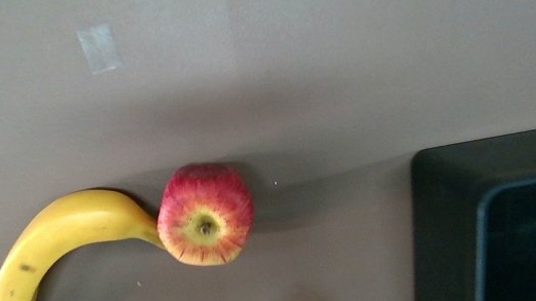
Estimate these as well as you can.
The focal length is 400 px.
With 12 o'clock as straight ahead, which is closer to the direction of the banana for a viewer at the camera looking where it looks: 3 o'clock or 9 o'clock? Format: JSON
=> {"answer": "9 o'clock"}
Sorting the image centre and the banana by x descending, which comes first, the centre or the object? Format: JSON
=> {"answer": "the centre"}
